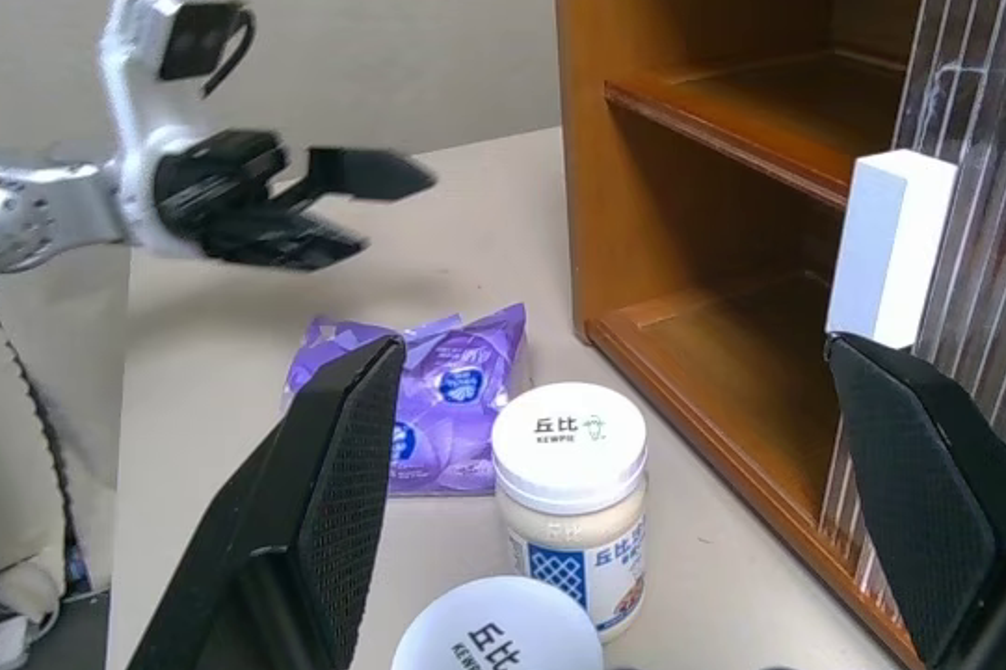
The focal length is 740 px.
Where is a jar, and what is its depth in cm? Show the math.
Position in the image: (569, 440)
Edges: (501, 512), (644, 512)
Size in pixels = 644 - 501 = 143 px
Physical size ≈ 4.6 cm
Depth = focal length * physical size / size in pixels = 740 * 4.6 / 143 = 23.8 cm
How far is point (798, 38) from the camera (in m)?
0.36
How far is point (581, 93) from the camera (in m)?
0.33
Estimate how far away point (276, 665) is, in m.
0.07
